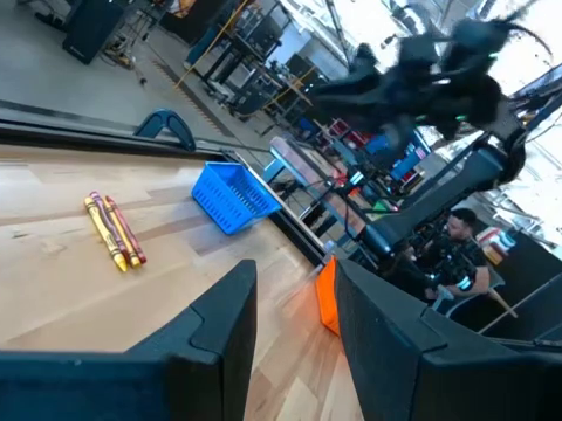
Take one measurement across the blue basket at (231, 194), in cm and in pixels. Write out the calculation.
Real size: about 10.7 cm
Opposite edges: (206, 166), (255, 221)
Apparent size = sqrt((255 - 206)^2 + (221 - 166)^2) = 74 px
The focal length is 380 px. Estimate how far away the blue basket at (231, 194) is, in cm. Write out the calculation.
Depth = focal length * real size / apparent size = 380 * 10.7 / 74 = 54.9 cm
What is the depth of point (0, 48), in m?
2.355
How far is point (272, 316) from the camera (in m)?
0.489
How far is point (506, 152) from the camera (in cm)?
69.5
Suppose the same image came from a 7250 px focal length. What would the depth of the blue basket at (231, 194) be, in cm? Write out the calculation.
Depth = focal length * real size / apparent size = 7250 * 10.7 / 74 = 1048.3 cm
